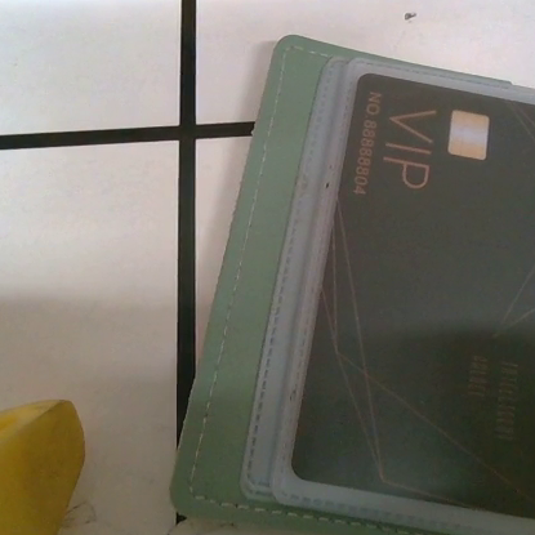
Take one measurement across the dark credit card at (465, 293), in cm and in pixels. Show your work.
True size: about 8.6 cm
Opposite edges: (431, 500), (498, 100)
Size in the image = sqrt((498 - 431)^2 + (500 - 100)^2) = 406 px
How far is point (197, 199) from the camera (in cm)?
11.7
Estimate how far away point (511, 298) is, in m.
0.104
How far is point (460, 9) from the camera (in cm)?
13.6
